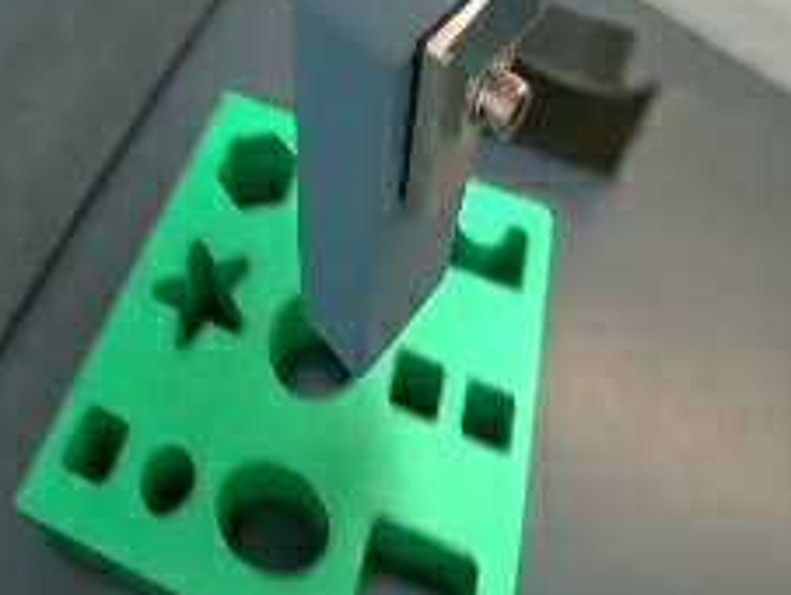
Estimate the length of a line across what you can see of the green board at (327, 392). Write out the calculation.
Actual size ≈ 22.7 cm
Endpoints: (125, 291), (522, 489)
Apparent size = √((522 - 125)² + (489 - 291)²) = 444 px
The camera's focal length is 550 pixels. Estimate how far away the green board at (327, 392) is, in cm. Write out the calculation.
Distance from the camera = focal length · actual size / apparent size = 550 · 22.7 / 444 = 28.1 cm
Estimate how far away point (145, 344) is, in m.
0.29
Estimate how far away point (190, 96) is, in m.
0.45
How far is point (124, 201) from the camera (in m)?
0.40
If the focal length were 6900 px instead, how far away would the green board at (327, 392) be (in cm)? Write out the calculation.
Distance from the camera = focal length · actual size / apparent size = 6900 · 22.7 / 444 = 352.8 cm
